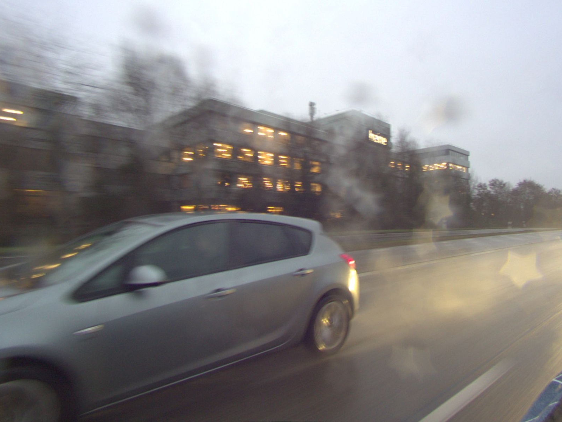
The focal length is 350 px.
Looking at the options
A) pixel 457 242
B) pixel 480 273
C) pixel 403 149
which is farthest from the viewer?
pixel 403 149

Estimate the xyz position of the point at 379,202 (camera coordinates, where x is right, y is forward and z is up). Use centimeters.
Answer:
(1091, 3857, 94)

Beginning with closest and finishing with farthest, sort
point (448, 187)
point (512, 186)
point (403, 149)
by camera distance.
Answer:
point (403, 149) → point (448, 187) → point (512, 186)

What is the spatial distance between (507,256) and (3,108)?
2092 centimetres

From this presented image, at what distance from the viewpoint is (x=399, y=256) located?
11.5m

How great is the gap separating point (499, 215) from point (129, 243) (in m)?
83.9

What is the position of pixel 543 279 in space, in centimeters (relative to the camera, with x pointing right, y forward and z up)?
(583, 769, -145)

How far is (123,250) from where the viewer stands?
352cm

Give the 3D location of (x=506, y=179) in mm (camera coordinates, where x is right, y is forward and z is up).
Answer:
(50460, 77463, 6875)

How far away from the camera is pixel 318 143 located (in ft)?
108

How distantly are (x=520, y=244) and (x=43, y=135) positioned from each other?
76.4 feet

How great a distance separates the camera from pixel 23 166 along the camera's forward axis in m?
16.1

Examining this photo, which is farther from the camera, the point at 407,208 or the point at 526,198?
the point at 526,198

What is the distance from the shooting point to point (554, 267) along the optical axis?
9206 mm

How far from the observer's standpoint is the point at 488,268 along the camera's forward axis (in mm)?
9097

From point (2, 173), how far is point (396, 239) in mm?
18501

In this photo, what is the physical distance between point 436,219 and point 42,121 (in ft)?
176

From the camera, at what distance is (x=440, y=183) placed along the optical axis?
56.3m

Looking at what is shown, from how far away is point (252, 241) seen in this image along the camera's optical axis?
3.48m

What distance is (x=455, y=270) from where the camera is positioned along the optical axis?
336 inches

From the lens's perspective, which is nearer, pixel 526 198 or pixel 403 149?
pixel 403 149

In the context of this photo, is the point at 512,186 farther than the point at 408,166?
Yes

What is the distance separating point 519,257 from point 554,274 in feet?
10.5
